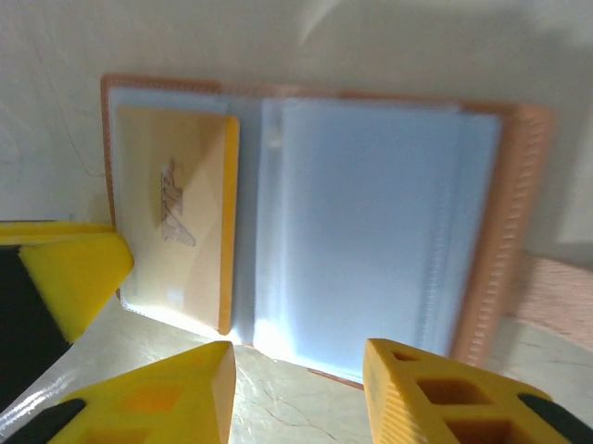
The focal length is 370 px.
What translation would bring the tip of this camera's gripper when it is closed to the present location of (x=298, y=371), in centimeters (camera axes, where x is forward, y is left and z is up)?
(5.8, -0.1, -2.6)

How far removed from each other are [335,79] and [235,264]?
2.85 inches

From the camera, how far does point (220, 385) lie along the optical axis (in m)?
0.079

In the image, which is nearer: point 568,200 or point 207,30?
point 568,200

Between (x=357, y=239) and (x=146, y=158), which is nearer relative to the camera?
(x=357, y=239)

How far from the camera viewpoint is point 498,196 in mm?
102

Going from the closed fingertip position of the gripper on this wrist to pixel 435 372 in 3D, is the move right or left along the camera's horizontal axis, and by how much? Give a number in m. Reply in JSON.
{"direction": "right", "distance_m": 0.027}

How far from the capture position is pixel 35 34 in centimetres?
15.9

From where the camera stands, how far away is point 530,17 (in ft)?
0.304

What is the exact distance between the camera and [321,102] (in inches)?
4.42

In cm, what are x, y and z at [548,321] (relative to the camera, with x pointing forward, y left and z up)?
(10.8, -7.7, -2.9)

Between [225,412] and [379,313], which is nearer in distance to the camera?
[225,412]

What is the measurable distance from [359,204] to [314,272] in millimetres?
28

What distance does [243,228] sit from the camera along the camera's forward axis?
129mm

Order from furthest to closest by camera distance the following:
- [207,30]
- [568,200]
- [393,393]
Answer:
[207,30], [568,200], [393,393]

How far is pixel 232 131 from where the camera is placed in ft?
0.395

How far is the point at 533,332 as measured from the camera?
111 millimetres

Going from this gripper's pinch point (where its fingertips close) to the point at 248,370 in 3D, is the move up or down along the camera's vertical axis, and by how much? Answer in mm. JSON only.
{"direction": "down", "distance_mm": 30}

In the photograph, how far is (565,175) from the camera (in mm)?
98

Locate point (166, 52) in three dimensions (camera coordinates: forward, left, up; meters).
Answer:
(0.136, 0.047, 0.064)

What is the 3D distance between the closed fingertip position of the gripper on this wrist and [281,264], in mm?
40

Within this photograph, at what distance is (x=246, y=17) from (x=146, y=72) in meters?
0.048

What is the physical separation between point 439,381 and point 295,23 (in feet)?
0.356

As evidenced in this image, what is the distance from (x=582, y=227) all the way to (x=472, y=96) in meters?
0.047

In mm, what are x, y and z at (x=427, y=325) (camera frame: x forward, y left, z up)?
(113, -42, -32)

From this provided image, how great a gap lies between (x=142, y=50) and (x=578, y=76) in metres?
0.143

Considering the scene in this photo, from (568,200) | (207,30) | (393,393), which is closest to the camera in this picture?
(393,393)
